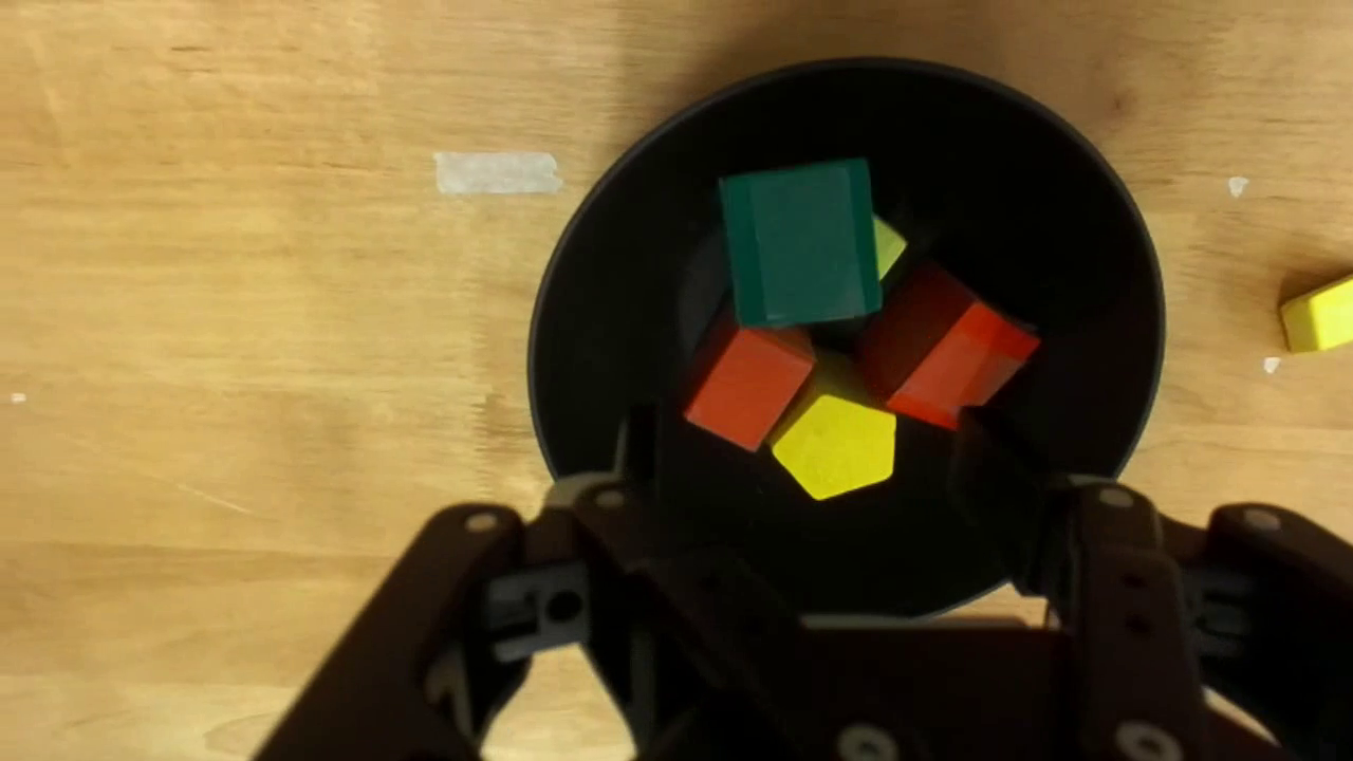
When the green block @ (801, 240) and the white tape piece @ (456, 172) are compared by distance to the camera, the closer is the green block.
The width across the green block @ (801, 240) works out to 3.9 cm.
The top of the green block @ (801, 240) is 5.8 cm above the table.
